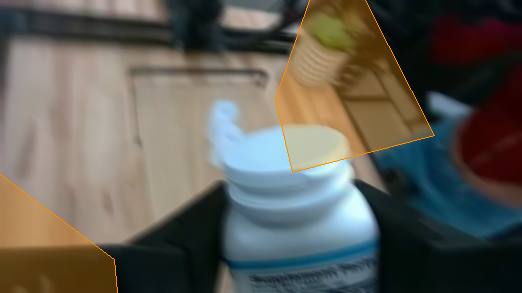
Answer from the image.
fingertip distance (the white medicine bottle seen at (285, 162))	4 centimeters
